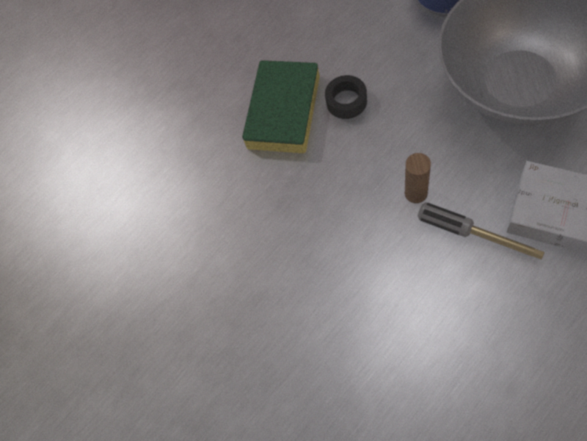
Input: Please tell me the depth of the spot at pixel (436, 76) as seen from the camera. Give it in centimetres.
Output: About 75.8 cm
Input: Please tell me the depth of the sponge at (282, 106) as seen from the camera. Give it in centimetres.
Output: About 74.1 cm
Input: Please tell me the depth of the cylinder at (417, 177) as seen from the camera. Give it in centimetres.
Output: About 63.9 cm
Input: Please tell me the depth of the screwdriver at (467, 228) as seen from the camera. Give it in centimetres.
Output: About 65.2 cm
Input: Please tell me the depth of the spot at pixel (318, 314) as seen from the camera. Give it in centimetres.
Output: About 65.9 cm
Input: Please tell me the depth of the spot at pixel (417, 0) as seen from the camera. Give it in centimetres.
Output: About 80.4 cm
Input: Depth of the spot at pixel (532, 314) from the viewer? Give it in centimetres.
Output: About 62.7 cm
